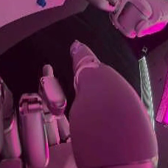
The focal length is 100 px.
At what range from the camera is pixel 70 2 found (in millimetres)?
422

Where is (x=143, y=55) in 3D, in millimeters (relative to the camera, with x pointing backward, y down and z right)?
(-2438, -614, 1650)

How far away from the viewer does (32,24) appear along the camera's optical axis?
0.295m

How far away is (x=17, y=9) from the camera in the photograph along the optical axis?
0.575 feet

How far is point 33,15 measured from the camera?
0.262 metres

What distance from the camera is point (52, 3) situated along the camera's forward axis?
29.2 centimetres

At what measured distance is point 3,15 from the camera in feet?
0.493

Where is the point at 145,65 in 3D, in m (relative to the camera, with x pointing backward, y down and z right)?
(-2.238, -0.372, 1.544)

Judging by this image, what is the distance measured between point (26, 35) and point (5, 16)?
0.159 m

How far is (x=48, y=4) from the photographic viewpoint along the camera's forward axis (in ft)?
0.920

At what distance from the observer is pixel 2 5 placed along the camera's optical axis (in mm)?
129

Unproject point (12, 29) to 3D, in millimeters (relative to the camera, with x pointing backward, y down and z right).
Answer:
(-216, -124, -197)

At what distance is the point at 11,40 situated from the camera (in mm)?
247
